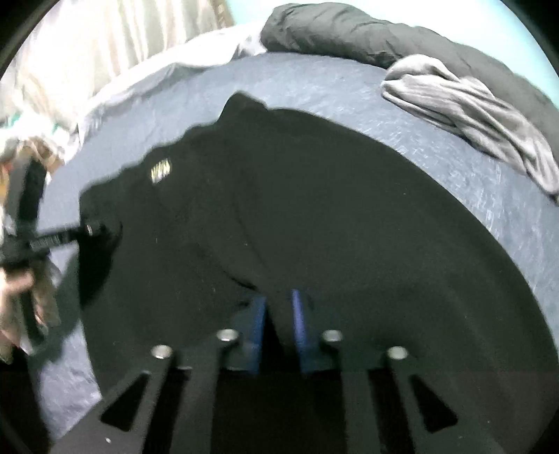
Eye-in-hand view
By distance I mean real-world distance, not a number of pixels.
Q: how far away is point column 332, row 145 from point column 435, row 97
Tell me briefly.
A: About 10.0 inches, straight-line.
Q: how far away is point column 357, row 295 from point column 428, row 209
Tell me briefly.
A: About 4.2 inches, straight-line.
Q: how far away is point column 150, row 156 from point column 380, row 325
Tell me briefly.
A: About 13.6 inches, straight-line.
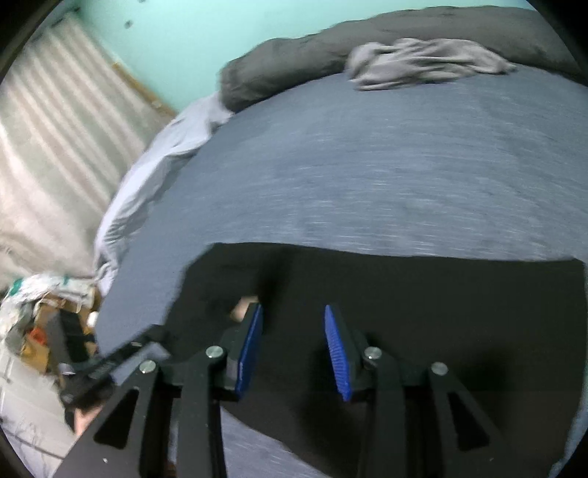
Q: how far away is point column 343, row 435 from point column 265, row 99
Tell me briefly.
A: About 42.4 inches, straight-line.
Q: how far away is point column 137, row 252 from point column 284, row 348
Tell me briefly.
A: About 24.0 inches, straight-line.
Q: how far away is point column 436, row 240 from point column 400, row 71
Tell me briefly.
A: About 18.1 inches, straight-line.
